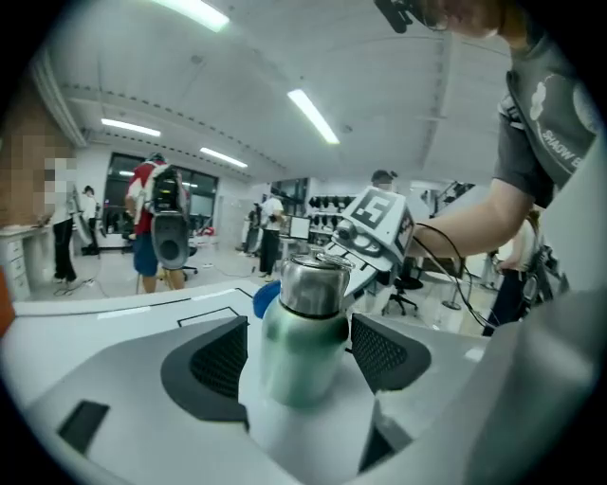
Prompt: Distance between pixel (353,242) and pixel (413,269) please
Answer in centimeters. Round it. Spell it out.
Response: two hundred sixty-nine centimetres

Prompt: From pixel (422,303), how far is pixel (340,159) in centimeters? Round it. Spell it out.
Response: three hundred fifty-three centimetres

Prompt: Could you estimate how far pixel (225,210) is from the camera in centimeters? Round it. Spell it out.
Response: four hundred forty centimetres

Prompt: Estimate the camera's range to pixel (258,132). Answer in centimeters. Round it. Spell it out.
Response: two hundred forty-seven centimetres

